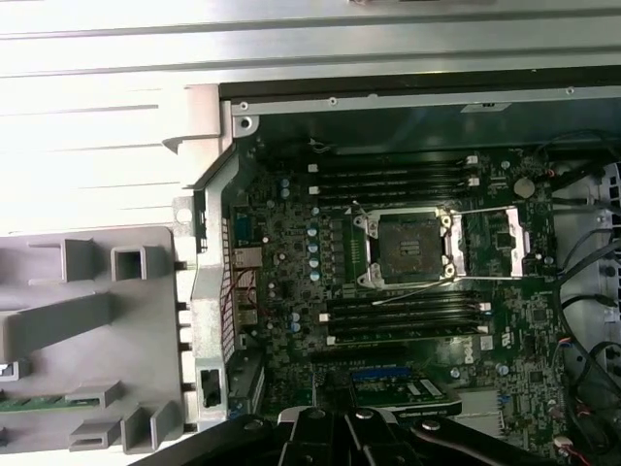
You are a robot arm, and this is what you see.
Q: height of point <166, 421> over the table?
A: 2.0 cm
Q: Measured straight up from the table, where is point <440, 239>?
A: 2.1 cm
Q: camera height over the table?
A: 38.0 cm
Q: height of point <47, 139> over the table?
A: 0.0 cm
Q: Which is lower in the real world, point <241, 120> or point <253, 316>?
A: point <253, 316>
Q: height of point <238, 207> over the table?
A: 2.2 cm
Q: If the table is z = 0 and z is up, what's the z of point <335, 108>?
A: 16.9 cm
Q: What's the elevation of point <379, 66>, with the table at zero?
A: 0.0 cm
